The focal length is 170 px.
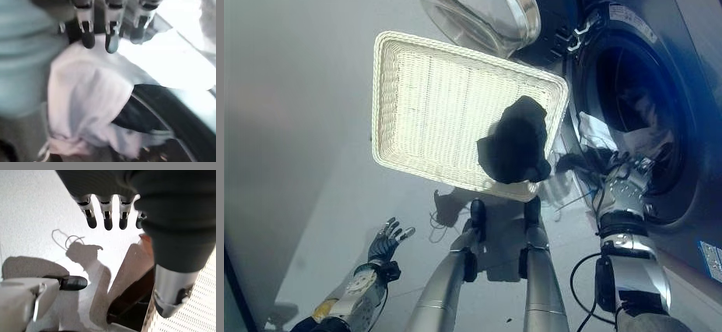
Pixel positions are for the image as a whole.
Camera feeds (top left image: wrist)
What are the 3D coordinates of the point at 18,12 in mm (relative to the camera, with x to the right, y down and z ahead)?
(-27, -21, 49)

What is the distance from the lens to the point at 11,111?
74 mm

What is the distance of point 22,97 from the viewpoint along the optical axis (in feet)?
0.228

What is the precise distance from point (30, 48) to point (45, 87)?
3.0 cm

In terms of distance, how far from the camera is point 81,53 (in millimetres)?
189

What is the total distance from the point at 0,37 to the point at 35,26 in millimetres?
11

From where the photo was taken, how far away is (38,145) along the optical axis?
9.0 cm

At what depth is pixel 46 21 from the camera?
56 millimetres

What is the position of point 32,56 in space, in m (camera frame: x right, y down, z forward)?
(-0.028, -0.009, 0.060)

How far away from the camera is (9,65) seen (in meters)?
0.057

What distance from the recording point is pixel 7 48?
54 mm

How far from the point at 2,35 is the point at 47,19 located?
0.050 ft

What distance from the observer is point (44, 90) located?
8.4 cm
